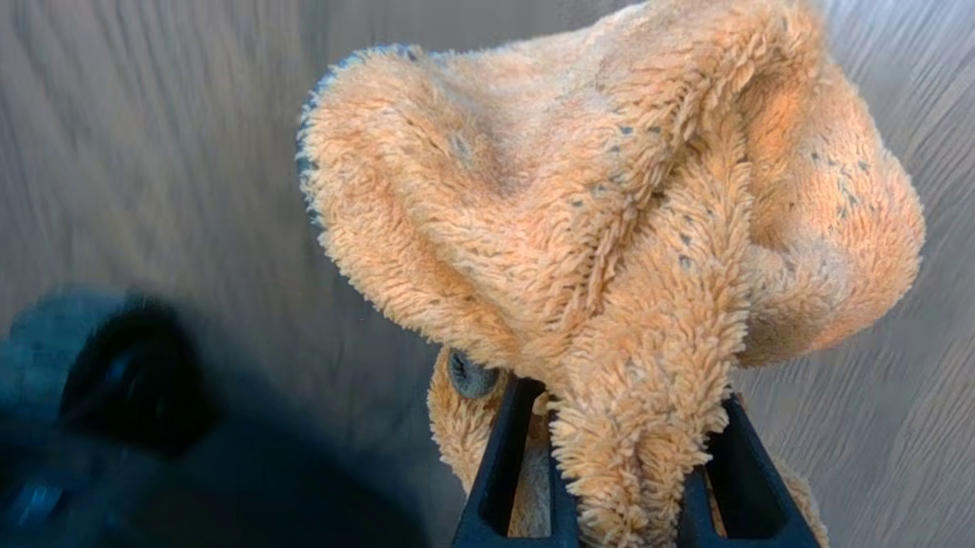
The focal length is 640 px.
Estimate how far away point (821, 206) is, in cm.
10.8
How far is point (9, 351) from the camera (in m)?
0.37
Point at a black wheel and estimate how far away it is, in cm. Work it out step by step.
Position in the image: (89, 370)
Edges: (3, 339), (200, 383)
Span in pixels = √((200 − 3)² + (383 − 339)²) = 202 px
Physical span ≈ 12.9 cm
Depth = focal length × physical span ÷ span in pixels = 640 × 12.9 ÷ 202 = 40.9 cm
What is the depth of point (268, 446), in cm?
45.1
